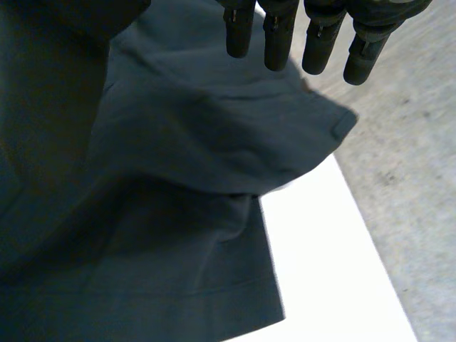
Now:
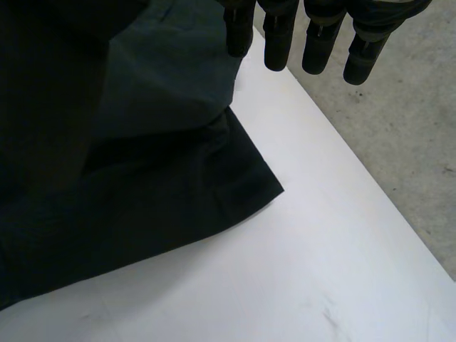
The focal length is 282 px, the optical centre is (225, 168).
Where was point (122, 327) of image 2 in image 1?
out of view
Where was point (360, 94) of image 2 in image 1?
[392, 177]
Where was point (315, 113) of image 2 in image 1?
[339, 185]
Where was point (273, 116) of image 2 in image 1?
[293, 189]
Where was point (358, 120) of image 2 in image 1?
[383, 203]
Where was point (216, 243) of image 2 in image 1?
out of view
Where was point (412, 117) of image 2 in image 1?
[443, 220]
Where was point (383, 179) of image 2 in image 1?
[396, 275]
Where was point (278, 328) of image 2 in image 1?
out of view
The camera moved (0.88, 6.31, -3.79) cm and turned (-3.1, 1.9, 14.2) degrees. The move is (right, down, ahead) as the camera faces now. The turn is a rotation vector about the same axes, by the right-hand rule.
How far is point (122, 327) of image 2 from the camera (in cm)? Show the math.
Match in image 1: out of view, so can't triangulate
Estimated depth ≈ 14.3 cm
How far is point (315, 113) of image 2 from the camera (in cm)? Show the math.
Match in image 1: (339, 185)
Lens distortion: small
Corrected for the turn = (339, 185) rotated by (3.1, -1.9, -14.2) degrees = (327, 143)
Parallax in y = 143 - 113 = 30 px
Pixels from centre = 143 - 168 = -25 px
Depth = (focal length · move down - pixels from centre · move ahead) / parallax = (282 · 6.31 - (-25) · (-3.79)) / 30 = (1779.42 - 94.75) / 30 = 1684.67 / 30 = 56.2 cm
